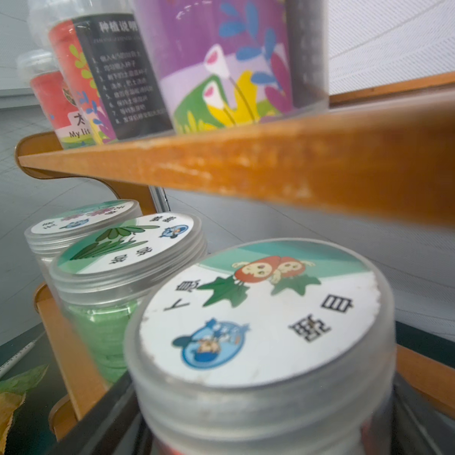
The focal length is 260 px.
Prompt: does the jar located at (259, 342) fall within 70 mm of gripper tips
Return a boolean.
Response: True

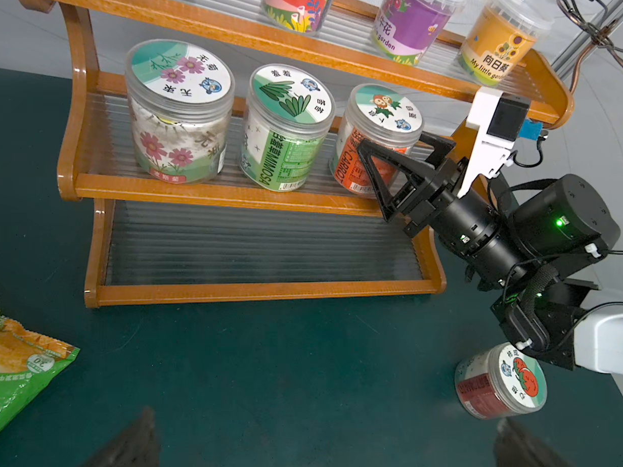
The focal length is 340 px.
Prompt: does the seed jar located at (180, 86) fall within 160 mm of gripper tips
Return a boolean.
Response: False

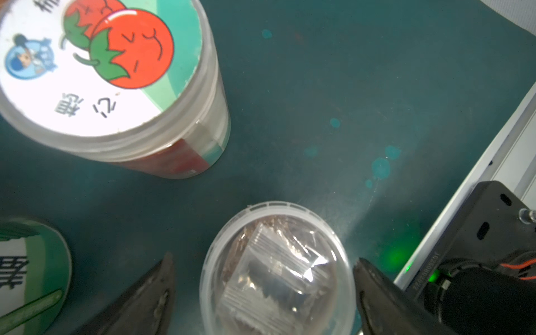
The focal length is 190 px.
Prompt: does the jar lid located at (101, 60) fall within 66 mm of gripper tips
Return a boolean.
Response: False

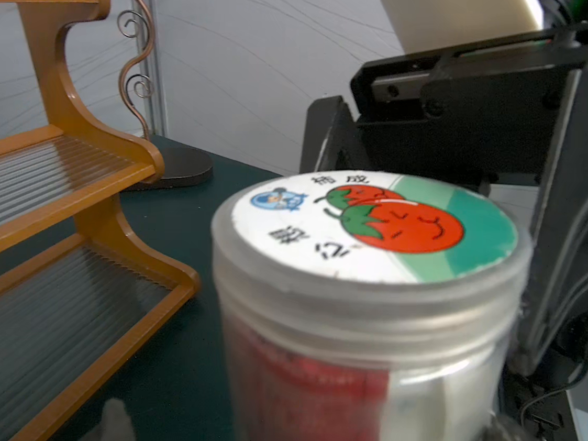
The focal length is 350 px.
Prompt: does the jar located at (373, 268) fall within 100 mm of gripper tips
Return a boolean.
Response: True

